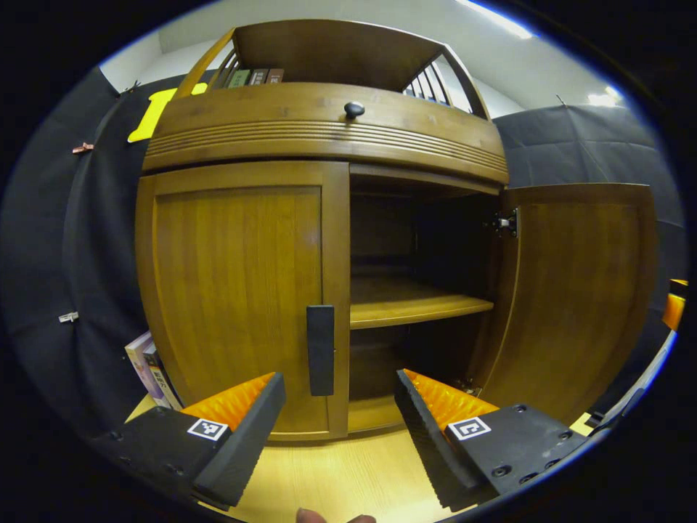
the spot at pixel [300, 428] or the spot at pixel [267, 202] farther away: the spot at pixel [300, 428]
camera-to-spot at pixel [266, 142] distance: 234 millimeters
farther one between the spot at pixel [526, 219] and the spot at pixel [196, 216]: the spot at pixel [526, 219]
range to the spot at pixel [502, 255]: 344 millimeters
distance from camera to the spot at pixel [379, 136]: 263 millimeters
